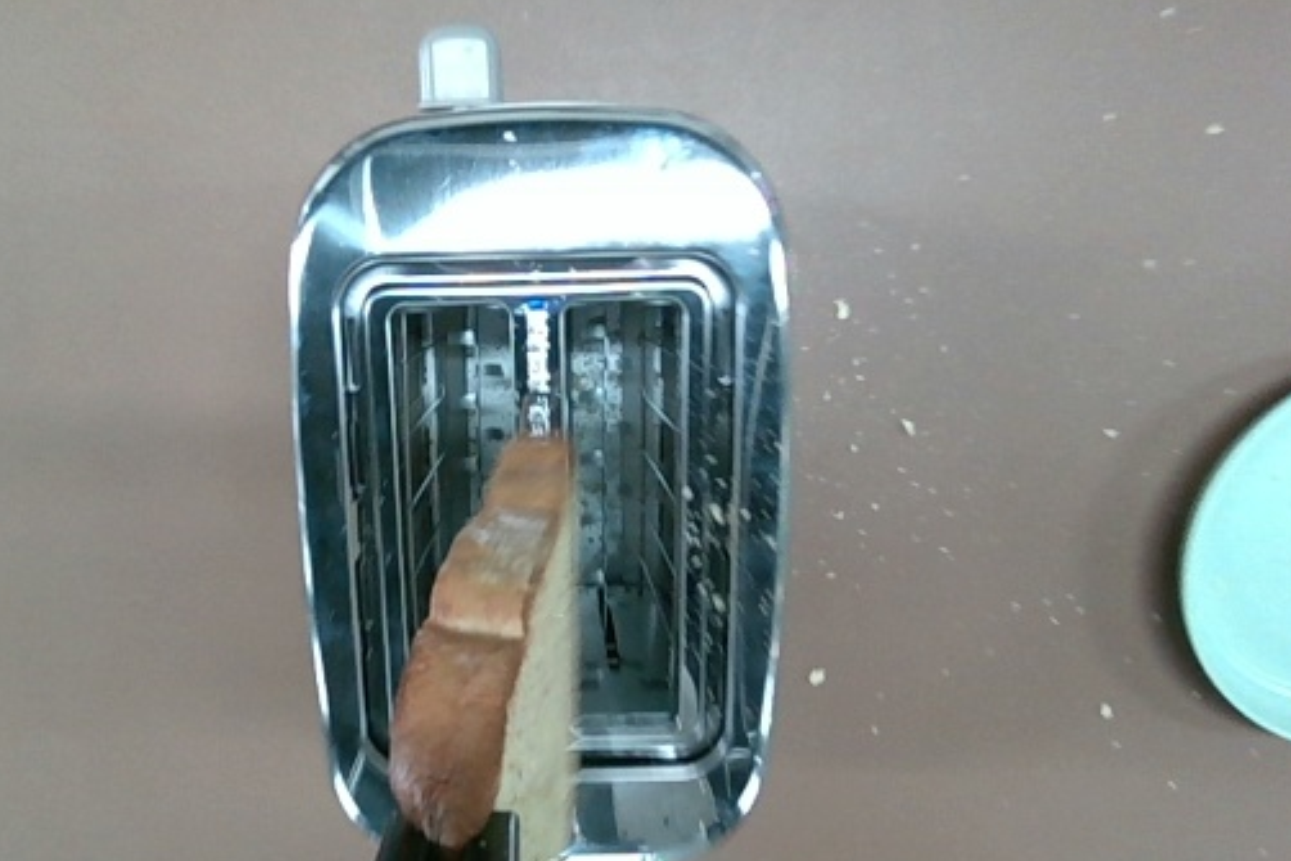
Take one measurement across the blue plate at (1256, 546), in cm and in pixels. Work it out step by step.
True size ≈ 14.7 cm
Edge pixels: (1253, 425), (1253, 720)
Apparent size = 720 - 425 = 295 px
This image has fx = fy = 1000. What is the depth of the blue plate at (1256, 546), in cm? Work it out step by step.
Distance from the camera = focal length · true size / apparent size = 1000 · 14.7 / 295 = 49.8 cm
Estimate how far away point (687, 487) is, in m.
0.305
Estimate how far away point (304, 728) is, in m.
0.521
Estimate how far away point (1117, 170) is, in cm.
44.9
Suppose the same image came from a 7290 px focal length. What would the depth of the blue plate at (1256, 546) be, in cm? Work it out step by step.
Distance from the camera = focal length · true size / apparent size = 7290 · 14.7 / 295 = 363.3 cm
